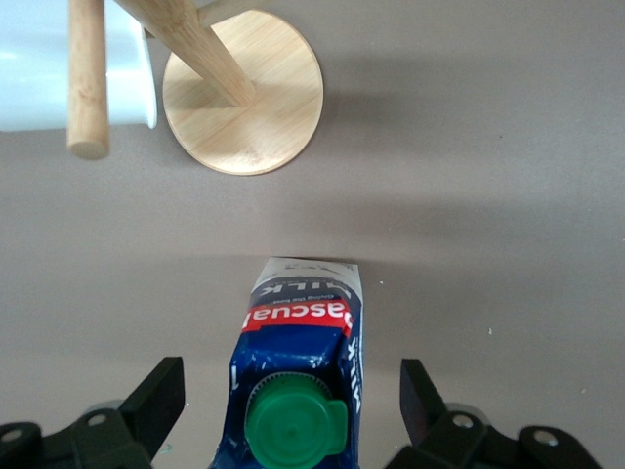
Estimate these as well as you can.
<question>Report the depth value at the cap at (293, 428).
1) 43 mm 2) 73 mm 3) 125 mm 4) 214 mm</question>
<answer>3) 125 mm</answer>
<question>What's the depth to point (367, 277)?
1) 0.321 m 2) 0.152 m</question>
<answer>1) 0.321 m</answer>
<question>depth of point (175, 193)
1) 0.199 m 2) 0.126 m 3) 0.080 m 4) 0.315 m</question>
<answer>4) 0.315 m</answer>
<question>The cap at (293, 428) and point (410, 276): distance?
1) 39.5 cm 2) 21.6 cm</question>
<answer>2) 21.6 cm</answer>
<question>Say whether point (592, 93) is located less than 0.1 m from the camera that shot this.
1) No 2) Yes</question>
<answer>1) No</answer>
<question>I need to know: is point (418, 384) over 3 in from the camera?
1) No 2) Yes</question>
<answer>2) Yes</answer>
